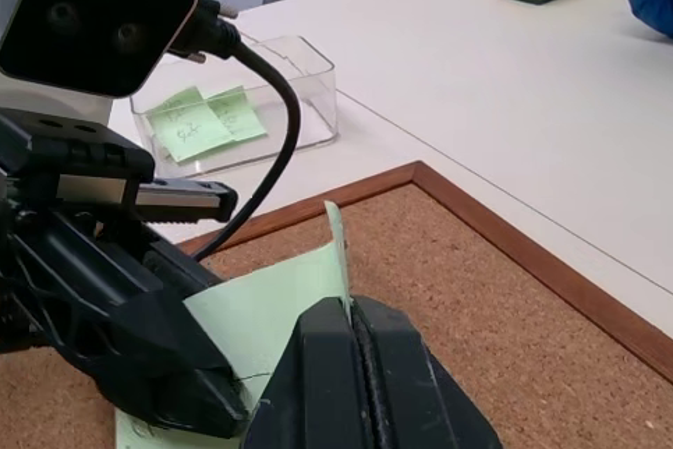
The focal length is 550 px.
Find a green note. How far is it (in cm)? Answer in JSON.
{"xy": [187, 126], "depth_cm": 42.3}
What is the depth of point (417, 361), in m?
0.07
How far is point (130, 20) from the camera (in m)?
0.13
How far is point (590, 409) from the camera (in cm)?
20.3
